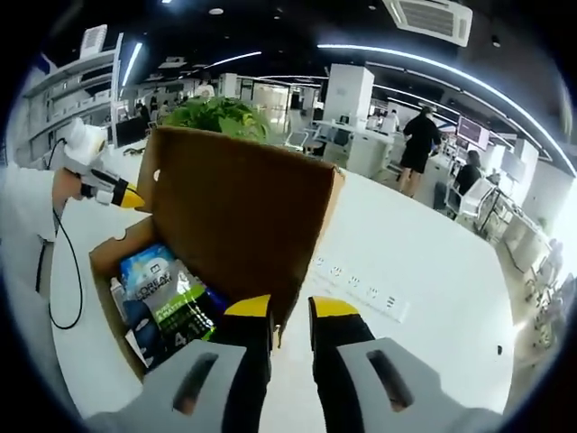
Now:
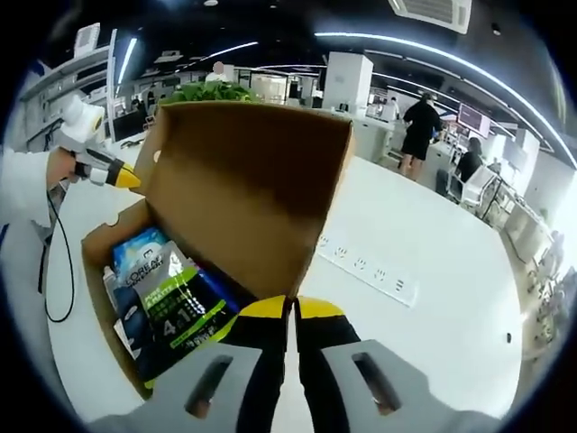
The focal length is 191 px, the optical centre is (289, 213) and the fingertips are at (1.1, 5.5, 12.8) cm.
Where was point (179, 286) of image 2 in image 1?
[188, 302]
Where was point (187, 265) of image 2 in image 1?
[194, 283]
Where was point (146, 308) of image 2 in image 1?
[157, 321]
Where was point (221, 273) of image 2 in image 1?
[224, 290]
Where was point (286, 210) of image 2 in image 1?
[280, 239]
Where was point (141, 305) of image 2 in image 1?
[152, 318]
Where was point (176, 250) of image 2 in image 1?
[183, 268]
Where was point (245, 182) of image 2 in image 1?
[243, 210]
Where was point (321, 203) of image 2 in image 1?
[309, 237]
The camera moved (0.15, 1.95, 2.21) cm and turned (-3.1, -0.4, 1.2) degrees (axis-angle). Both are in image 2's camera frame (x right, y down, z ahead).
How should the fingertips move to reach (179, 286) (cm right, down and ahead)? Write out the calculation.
In image 1: (188, 302)
Lens distortion: large, but it has little effect on this depth
Corrected for the turn = (188, 302) rotated by (3.1, 0.4, -1.2) degrees = (194, 291)
Parallax in x = 194 − 179 = 15 px
Pixels from centre = 194 − 289 = -95 px
Depth = (focal length × move right − pixels from centre × move ahead) / parallax = (191 × 0.15 − (-95) × 2.21) / 15 = (28.65 − (-209.95)) / 15 = 238.6 / 15 = 15.9 cm
Right of the camera ≈ -11.1 cm
Down from the camera ≈ 7.4 cm
Offset = (right, down, depth) − fingertips = (-11.1, 7.4, 15.9) − (1.1, 5.5, 12.8) = (-12.2, 1.9, 3.1) cm
Between the fingers? no
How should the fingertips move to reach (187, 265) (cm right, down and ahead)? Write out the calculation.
In image 1: (194, 283)
Lens distortion: large, but it has little effect on this depth
Corrected for the turn = (194, 283) rotated by (3.1, 0.4, -1.2) degrees = (199, 273)
Parallax in x = 199 − 187 = 12 px
Pixels from centre = 199 − 289 = -90 px
Depth = (focal length × move right − pixels from centre × move ahead) / parallax = (191 × 0.15 − (-90) × 2.21) / 12 = (28.65 − (-198.9)) / 12 = 227.55 / 12 = 19.0 cm
Right of the camera ≈ -11.8 cm
Down from the camera ≈ 6.0 cm
Offset = (right, down, depth) − fingertips = (-11.8, 6.0, 19.0) − (1.1, 5.5, 12.8) = (-12.9, 0.5, 6.2) cm
Between the fingers? no
